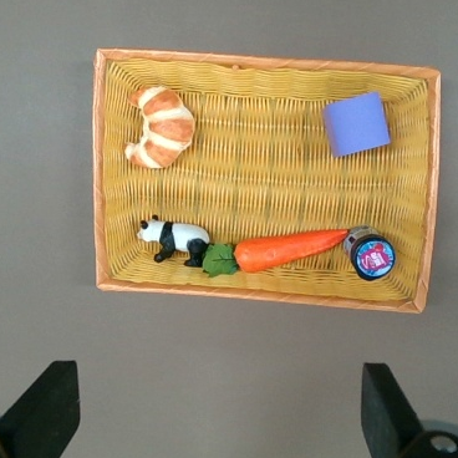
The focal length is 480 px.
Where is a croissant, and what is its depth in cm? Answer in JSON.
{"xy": [162, 128], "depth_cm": 56.5}
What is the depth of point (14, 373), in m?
0.656
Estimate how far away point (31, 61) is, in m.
0.612
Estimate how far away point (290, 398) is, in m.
0.647
